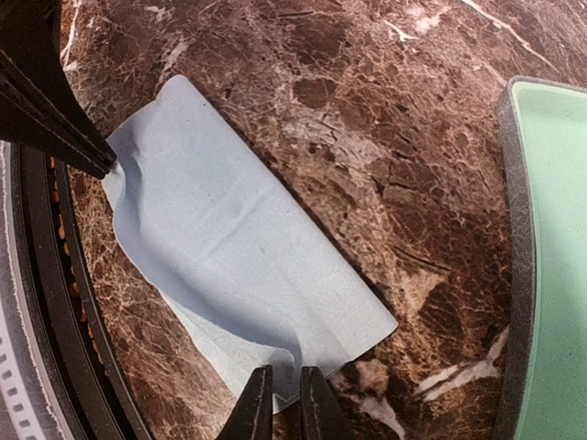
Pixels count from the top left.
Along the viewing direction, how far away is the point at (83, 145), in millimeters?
Estimated at 101 millimeters.
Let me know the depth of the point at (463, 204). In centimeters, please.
Maybe 10.0 centimeters.
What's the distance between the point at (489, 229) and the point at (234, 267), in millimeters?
My estimate is 93 millimeters.
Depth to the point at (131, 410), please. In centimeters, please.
11.1 centimeters, roughly.
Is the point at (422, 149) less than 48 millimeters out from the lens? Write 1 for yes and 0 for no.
0
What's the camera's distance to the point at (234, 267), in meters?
Around 0.111 meters.
